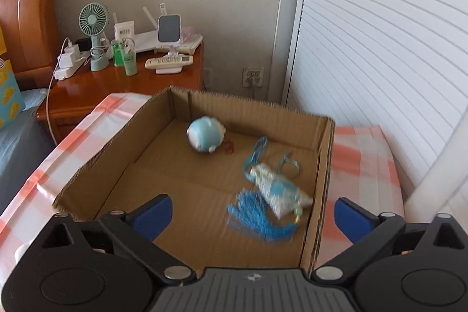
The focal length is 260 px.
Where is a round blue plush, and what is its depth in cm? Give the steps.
Pixel: (205, 138)
Edges: (192, 147), (219, 121)
Size in pixels = √((219 - 192)² + (147 - 121)²) = 37 px
Actual size ≈ 4.9 cm
Depth = focal length · actual size / size in pixels = 260 · 4.9 / 37 = 34.4 cm
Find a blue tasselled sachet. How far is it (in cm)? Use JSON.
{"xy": [279, 191], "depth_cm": 27.5}
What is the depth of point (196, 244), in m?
0.245
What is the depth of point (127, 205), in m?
0.275
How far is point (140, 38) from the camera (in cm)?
74.5
